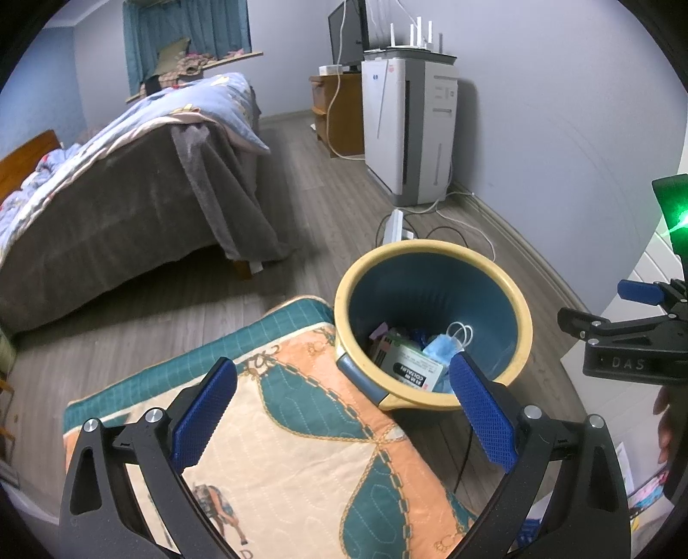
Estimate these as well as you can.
(1) Tell me which of the spot at <376, 351> and the spot at <320, 187> is more distant from the lens.
Solution: The more distant is the spot at <320, 187>.
(2) Distance between the spot at <262, 193> and the spot at <267, 257> please
Solution: Roughly 540 mm.
(3) Of the spot at <267, 257> and the spot at <275, 85>, which lies nearer to the camera?
Solution: The spot at <267, 257> is in front.
(4) Camera distance of the spot at <357, 491>?
Solution: Around 192 mm.
